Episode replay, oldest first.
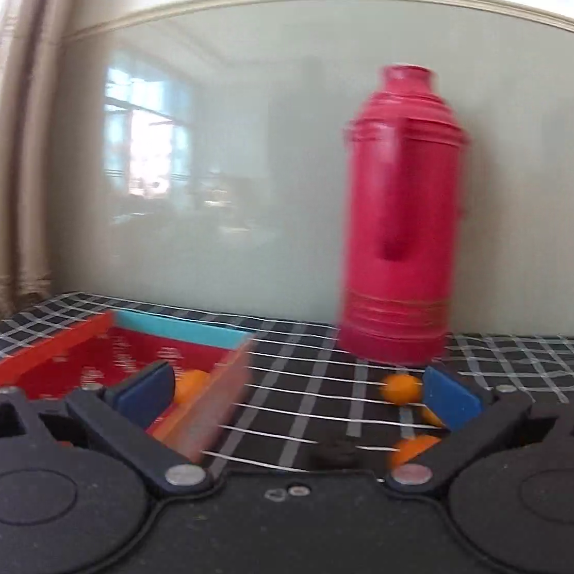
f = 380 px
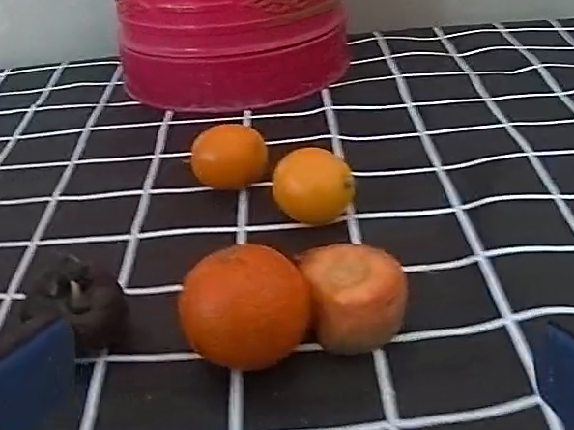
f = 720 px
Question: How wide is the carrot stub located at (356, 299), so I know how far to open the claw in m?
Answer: About 0.031 meters.

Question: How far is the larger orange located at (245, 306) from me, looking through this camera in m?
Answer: Its depth is about 0.209 meters.

